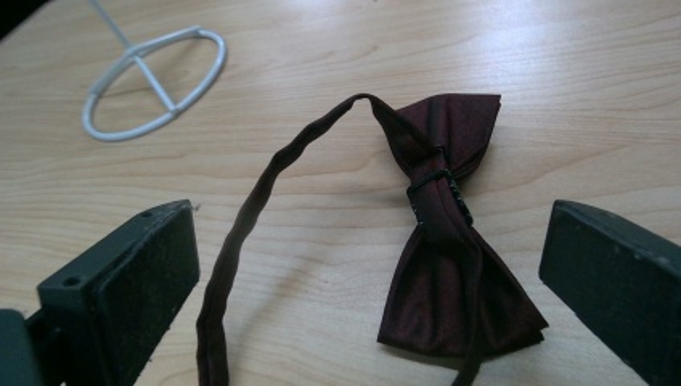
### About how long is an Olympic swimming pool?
An Olympic swimming pool is 50 metres long.

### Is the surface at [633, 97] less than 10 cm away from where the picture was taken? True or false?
False.

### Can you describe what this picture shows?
A dark maroon bow tie with its strap lies on a light wooden surface between two dark gripper fingers, with a white wire-like ring with a bar across it behind.

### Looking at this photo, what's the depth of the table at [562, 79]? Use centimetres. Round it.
That's 18 cm.

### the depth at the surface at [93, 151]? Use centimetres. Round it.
That's 27 cm.

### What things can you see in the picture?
A bow tie, a white ring-shaped object, a wooden surface and gripper fingers.

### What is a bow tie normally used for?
It is worn around the neck, usually with a collared shirt, as part of a smart outfit.

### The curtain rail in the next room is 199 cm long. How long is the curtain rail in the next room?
The curtain rail in the next room is 199 cm long.

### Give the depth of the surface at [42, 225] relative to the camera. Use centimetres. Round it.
Roughly 24 cm.

